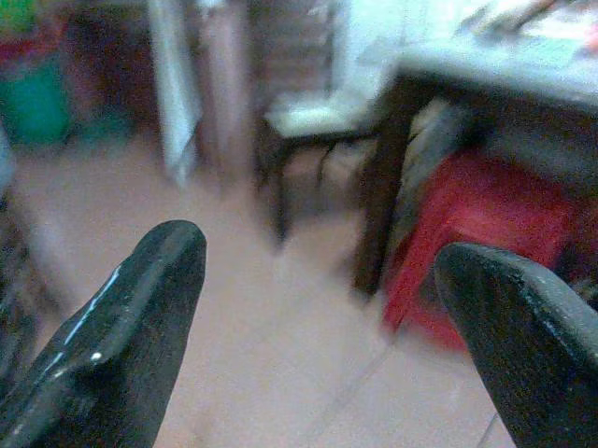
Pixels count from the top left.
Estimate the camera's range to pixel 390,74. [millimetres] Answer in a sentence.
From the viewpoint of this photo, pixel 390,74 is 792mm away.

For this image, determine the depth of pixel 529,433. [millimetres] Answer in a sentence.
Pixel 529,433 lies at roughly 70mm from the camera.

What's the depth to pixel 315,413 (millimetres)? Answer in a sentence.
The distance from the camera to pixel 315,413 is 856mm.

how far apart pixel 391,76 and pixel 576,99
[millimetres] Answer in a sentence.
Going straight from pixel 391,76 to pixel 576,99 covers 342mm.

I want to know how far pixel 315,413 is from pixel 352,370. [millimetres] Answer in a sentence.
distance from pixel 315,413 to pixel 352,370 is roughly 145mm

